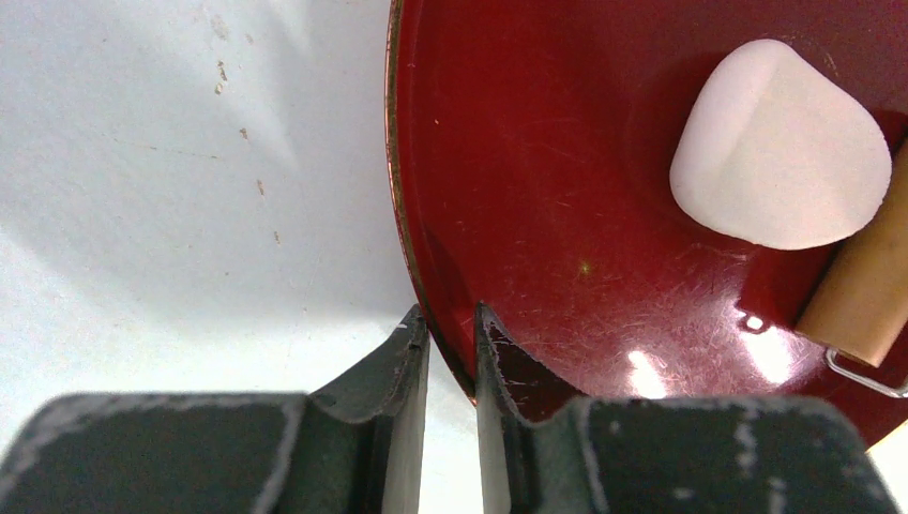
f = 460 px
Operator: What's the left-right separation from the fingertips to the dough?
[1] 109 mm to the left [2] 109 mm to the right
Robot: [2]
Operator: Does the red plate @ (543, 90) lie on the left-hand or right-hand side of the gripper?
[1] left [2] right
Robot: [2]
Operator: What's the spacing between the jaw tips and the small rolling pin?
[1] 313 mm [2] 159 mm
Robot: [2]
Operator: Project the fingertip-to-dough vector onto the approach axis: how long is it?
[1] 39 mm [2] 18 mm [3] 9 mm
Robot: [1]
Operator: How much reach is still needed along the approach axis to get level with the red plate?
[1] 48 mm [2] 91 mm
Robot: [1]
